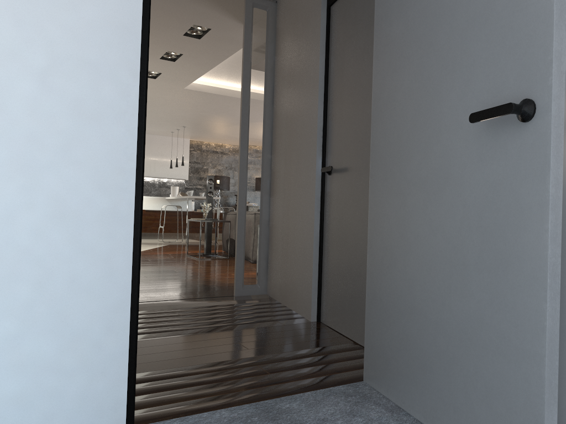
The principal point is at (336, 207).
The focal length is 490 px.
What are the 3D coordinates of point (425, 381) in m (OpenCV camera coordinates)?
(0.29, 0.58, 1.60)

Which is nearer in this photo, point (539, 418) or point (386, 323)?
point (539, 418)

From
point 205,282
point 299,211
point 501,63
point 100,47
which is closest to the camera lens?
point 501,63

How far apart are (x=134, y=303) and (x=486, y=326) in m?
1.05

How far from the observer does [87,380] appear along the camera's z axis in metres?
1.40

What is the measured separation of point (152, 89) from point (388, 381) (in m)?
6.69

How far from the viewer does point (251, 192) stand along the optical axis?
160 inches

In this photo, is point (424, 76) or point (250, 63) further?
point (250, 63)

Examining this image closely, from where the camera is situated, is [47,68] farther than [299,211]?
No

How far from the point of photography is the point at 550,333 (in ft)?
3.80

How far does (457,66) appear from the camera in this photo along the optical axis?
1.50 meters

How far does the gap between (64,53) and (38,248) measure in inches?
21.6

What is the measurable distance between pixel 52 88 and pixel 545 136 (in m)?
1.32

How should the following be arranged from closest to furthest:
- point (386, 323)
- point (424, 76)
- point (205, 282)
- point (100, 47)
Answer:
1. point (100, 47)
2. point (424, 76)
3. point (386, 323)
4. point (205, 282)

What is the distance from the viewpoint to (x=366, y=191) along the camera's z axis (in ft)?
8.45

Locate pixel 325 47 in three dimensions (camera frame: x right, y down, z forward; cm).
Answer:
(-7, -104, 315)

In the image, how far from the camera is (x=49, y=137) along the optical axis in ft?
4.41

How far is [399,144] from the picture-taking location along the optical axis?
5.93ft

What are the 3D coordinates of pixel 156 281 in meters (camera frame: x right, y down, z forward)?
(-1.72, 0.71, 4.66)

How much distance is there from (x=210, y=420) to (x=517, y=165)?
1233 mm

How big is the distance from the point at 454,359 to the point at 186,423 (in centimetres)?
87

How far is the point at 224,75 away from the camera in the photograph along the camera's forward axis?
7.14m

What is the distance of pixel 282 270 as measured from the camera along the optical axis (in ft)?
12.2
